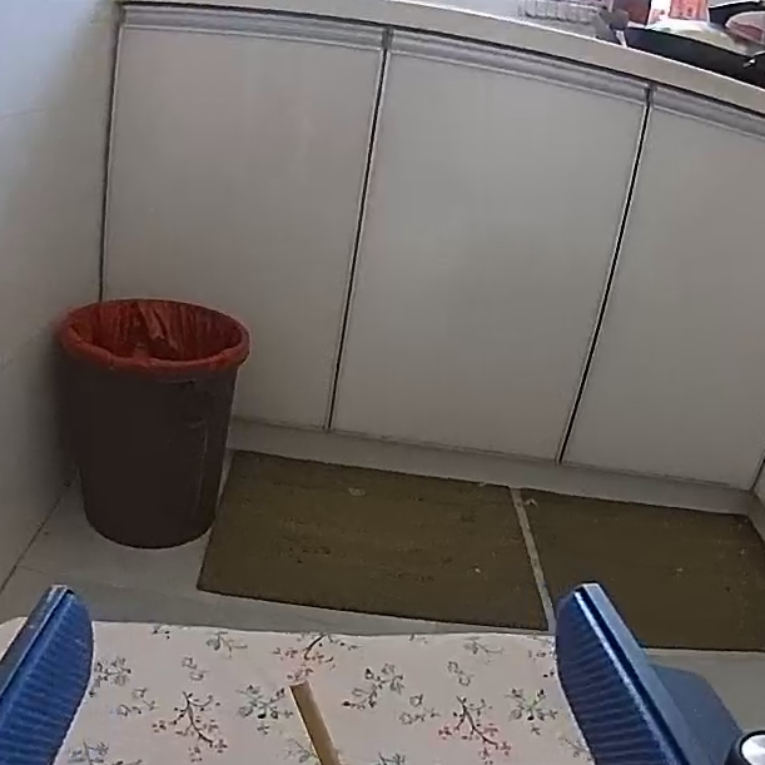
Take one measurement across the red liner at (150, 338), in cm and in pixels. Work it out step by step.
True size ≈ 26.8 cm
Endpoints: (56, 338), (248, 338)
Size in pixels = 248 − 56 = 192 px
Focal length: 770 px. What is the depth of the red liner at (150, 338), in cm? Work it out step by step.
Distance from the camera = focal length × true size ÷ size in pixels = 770 × 26.8 ÷ 192 = 107.5 cm
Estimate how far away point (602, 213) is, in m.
1.096
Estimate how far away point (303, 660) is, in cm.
55.6
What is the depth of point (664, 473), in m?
1.292
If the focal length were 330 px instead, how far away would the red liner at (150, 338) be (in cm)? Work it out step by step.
Distance from the camera = focal length × true size ÷ size in pixels = 330 × 26.8 ÷ 192 = 46.1 cm
